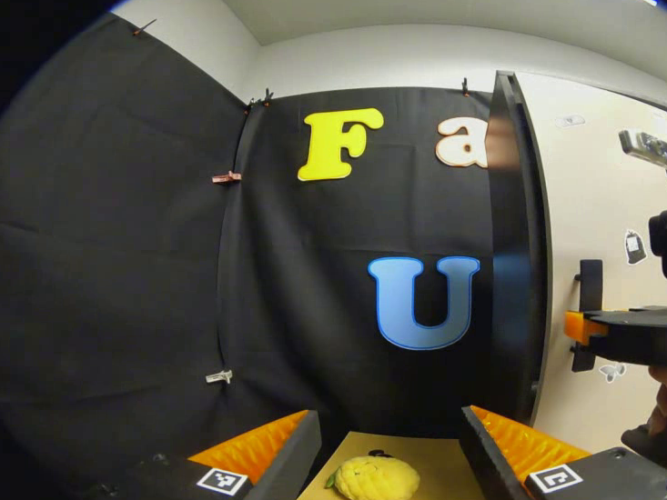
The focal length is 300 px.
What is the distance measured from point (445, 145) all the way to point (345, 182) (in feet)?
1.16

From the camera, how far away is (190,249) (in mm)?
795

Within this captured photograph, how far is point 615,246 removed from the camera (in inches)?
9.92

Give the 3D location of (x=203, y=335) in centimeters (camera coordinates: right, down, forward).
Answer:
(-40.5, 27.6, 78.9)

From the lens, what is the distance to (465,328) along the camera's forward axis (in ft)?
2.35

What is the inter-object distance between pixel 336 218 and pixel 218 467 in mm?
838

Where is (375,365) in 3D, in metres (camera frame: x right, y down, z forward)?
(0.114, 0.384, 0.788)

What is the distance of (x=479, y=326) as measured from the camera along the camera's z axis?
2.315 ft

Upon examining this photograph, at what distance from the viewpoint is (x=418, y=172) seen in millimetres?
841

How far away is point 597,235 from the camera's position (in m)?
0.27

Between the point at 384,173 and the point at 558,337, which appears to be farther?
the point at 384,173

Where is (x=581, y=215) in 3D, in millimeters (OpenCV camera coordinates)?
(318, -63, 278)

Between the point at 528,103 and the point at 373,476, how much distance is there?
84.3 cm

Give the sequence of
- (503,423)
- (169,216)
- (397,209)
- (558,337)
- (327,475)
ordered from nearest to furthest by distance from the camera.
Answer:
(503,423)
(558,337)
(327,475)
(169,216)
(397,209)

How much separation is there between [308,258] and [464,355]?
0.56 m

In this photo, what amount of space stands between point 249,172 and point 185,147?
0.867ft

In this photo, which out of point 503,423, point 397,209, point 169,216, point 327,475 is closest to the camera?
point 503,423

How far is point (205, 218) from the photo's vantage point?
859 mm

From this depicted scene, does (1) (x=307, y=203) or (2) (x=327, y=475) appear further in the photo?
(1) (x=307, y=203)

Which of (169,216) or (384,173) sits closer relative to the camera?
(169,216)

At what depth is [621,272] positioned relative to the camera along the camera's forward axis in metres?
0.24

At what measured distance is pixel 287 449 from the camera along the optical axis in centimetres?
9.3

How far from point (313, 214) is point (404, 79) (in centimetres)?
72.2
